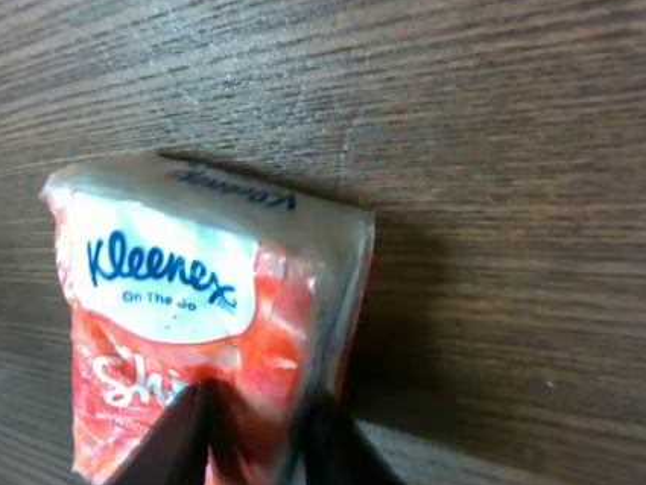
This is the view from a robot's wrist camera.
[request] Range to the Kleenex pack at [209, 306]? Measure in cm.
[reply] 8.4 centimeters
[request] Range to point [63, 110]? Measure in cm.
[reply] 10.8 centimeters
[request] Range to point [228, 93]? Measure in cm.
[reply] 8.9 centimeters
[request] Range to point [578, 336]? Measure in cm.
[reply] 7.9 centimeters
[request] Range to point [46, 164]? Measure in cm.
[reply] 11.7 centimeters
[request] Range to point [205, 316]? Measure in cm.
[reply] 8.5 centimeters
